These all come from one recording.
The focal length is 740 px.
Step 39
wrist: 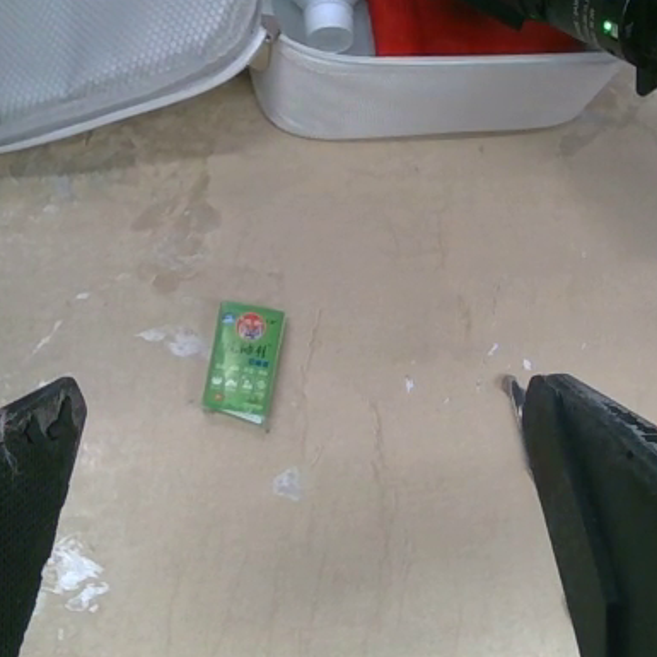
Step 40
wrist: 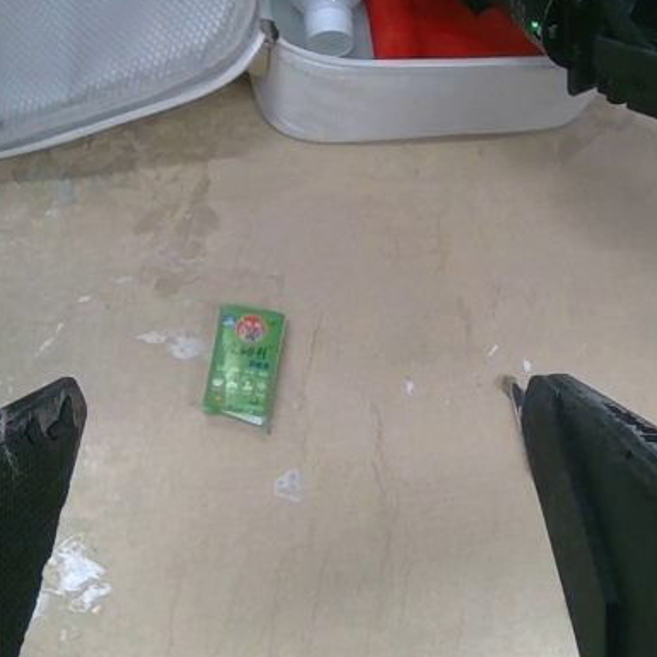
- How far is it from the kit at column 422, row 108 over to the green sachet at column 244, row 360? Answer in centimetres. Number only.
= 17.3
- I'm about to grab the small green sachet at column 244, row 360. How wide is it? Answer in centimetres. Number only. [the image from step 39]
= 3.4
